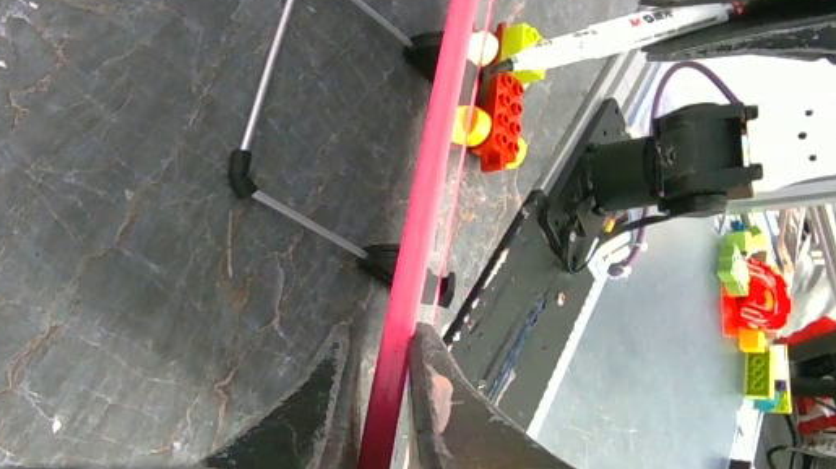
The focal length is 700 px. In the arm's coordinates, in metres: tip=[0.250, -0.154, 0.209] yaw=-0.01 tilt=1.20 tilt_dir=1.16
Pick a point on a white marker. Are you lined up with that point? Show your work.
White marker: pixel (651, 25)
Going straight down, the gripper lands at: (42, 350)
Gap right in the image ≈ 0.092 m
Gap up in the image ≈ 0.094 m
Image right, in the arm's axes = (cos(yaw), sin(yaw)) = (cos(-0.01), sin(-0.01)) = (1.000, -0.010)
Image up, in the arm's axes = (-sin(yaw), cos(yaw)) = (0.010, 1.000)
Move = gap right · image right + gap up · image up = 0.092 · (1.000, -0.010) + 0.094 · (0.010, 1.000) = (0.093, 0.093) m
Goal = tip + move = (0.250, -0.154) + (0.093, 0.093) = (0.343, -0.061) m
Distance to move = √(0.093² + 0.093²) = 0.132 m
Lined up (within 0.02 m)? 0.132 ≥ 0.02, so no
